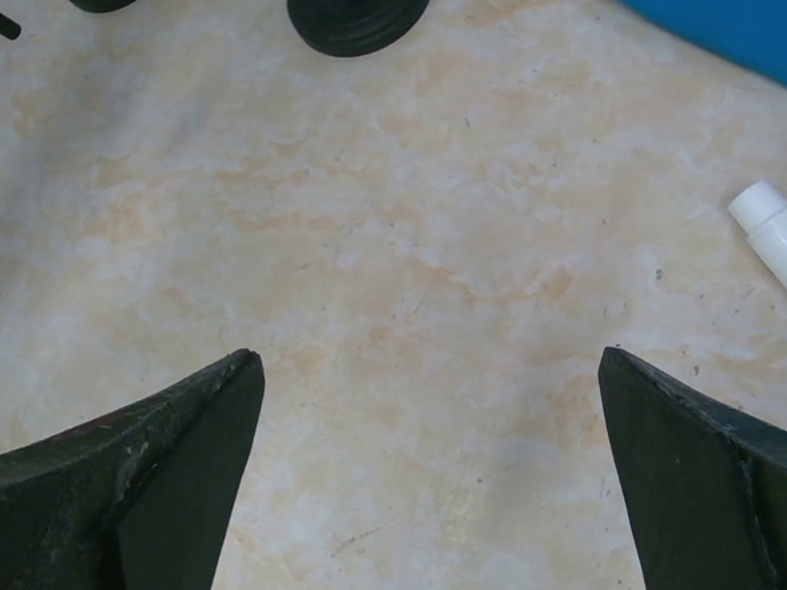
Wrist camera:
Is the target, the blue cloth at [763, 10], left or right of where the fingers are? right
Tell me whether the jaws would still fall short of the blue cloth once pushed 20 centimeters along their axis. (yes/no) yes
